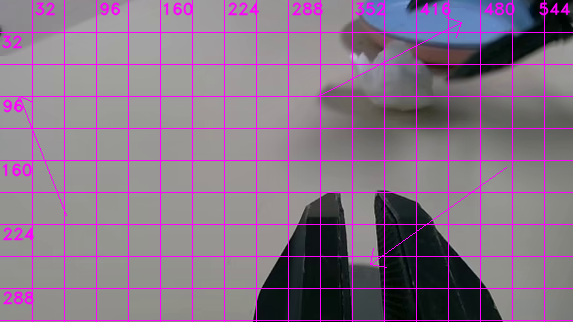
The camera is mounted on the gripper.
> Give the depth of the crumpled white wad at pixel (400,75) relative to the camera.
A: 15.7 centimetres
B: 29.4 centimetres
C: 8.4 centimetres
B
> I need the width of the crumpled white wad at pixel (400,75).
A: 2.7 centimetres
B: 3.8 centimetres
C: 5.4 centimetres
C
